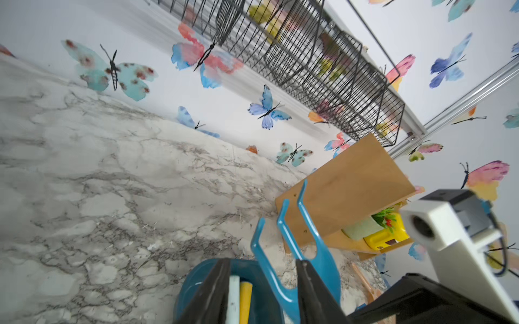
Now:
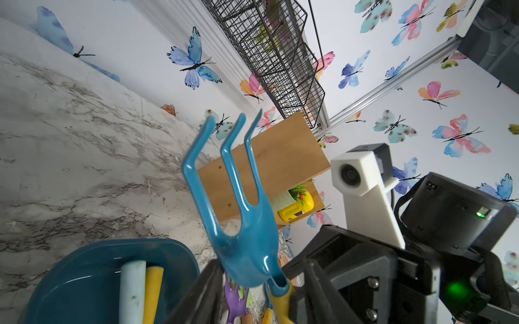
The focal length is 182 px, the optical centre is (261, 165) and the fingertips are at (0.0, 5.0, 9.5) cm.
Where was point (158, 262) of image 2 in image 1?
[248, 278]
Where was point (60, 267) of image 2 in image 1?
[193, 273]
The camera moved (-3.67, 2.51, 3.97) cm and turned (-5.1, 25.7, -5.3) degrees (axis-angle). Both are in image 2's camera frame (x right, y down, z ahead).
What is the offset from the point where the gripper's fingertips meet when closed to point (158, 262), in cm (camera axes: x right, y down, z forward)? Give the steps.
Same point in image 1: (248, 278)
Lens distortion: small
Corrected for the turn = (248, 278) rotated by (5.1, -25.7, 5.3) degrees = (149, 266)
Parallax in x = 149 − 158 = -9 px, too small to triangulate
Depth by eye ≈ 26.2 cm
Right of the camera ≈ -14.9 cm
Down from the camera ≈ 13.1 cm
Offset = (right, down, depth) − fingertips = (-14.9, 13.1, 26.2) − (0.0, 5.0, 9.5) = (-14.9, 8.1, 16.7) cm
Between the fingers? no
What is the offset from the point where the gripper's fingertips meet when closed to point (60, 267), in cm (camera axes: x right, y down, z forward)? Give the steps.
Same point in image 1: (193, 273)
Lens distortion: small
Corrected for the turn = (193, 273) rotated by (5.1, -25.7, 5.3) degrees = (66, 272)
Parallax in x = 66 − 60 = 6 px, too small to triangulate
Depth by eye ≈ 15.7 cm
Right of the camera ≈ -17.4 cm
Down from the camera ≈ 8.2 cm
Offset = (right, down, depth) − fingertips = (-17.4, 8.2, 15.7) − (0.0, 5.0, 9.5) = (-17.4, 3.2, 6.2) cm
Between the fingers? no
